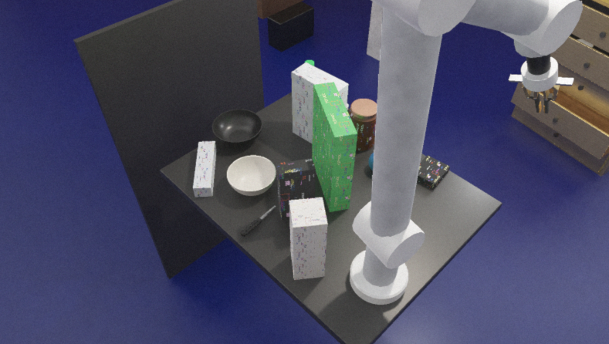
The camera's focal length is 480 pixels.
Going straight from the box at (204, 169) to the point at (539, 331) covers 5 ft.
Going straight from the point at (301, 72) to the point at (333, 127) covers 1 ft.
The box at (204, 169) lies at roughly 4 ft from the camera.
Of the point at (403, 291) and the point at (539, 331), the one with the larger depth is the point at (539, 331).
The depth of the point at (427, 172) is 5 ft.
